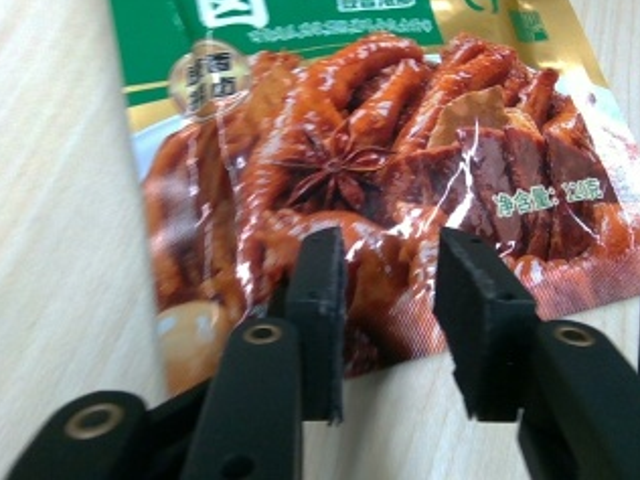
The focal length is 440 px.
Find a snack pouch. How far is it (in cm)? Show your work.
Location: (389, 116)
Edge pixels: (146, 197), (627, 128)
Size in the image = √((627 - 146)² + (197 - 128)²) = 486 px
Actual size ≈ 15.9 cm
Distance = focal length × actual size / size in the image = 440 × 15.9 / 486 = 14.4 cm
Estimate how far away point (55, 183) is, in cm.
12.9
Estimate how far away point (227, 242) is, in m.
0.121
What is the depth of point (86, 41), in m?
0.144
